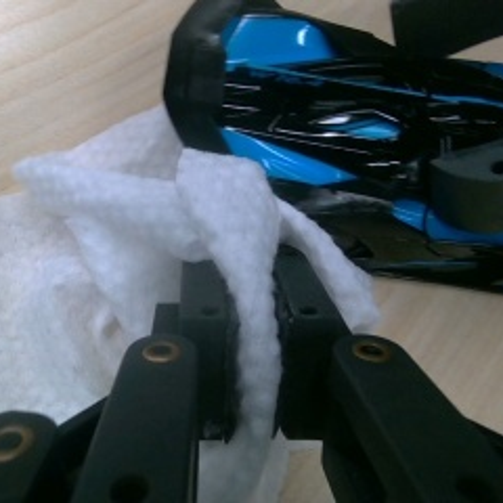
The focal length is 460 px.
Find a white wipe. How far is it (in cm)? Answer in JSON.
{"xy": [7, 290], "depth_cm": 10.8}
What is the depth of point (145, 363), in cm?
6.2
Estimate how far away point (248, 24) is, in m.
0.116
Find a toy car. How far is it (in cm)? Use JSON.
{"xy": [365, 120], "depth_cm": 10.7}
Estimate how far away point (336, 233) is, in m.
0.099
